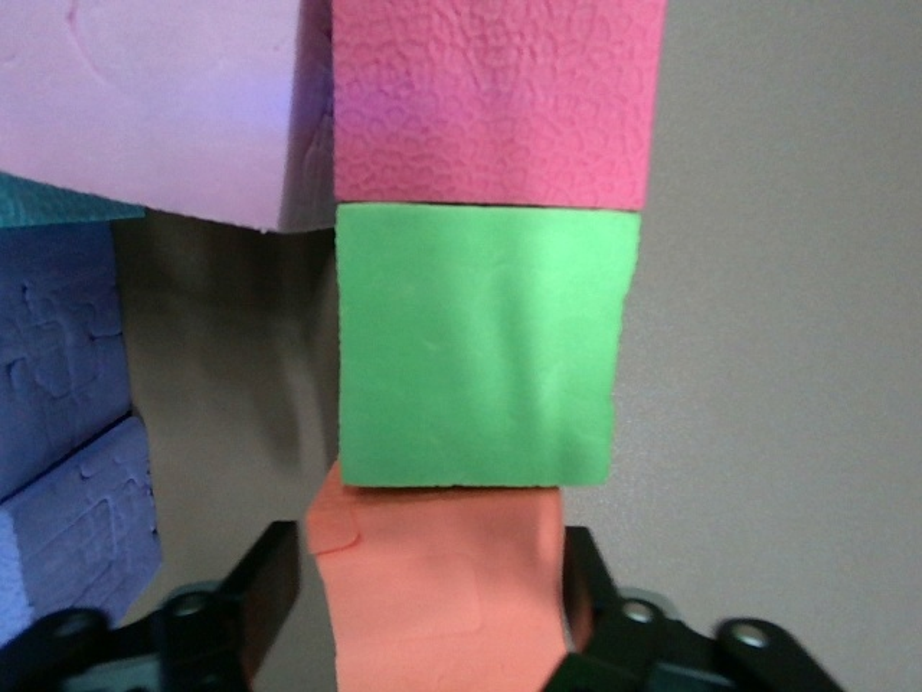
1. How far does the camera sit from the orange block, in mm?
131 mm
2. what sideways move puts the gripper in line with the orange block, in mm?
3 mm right
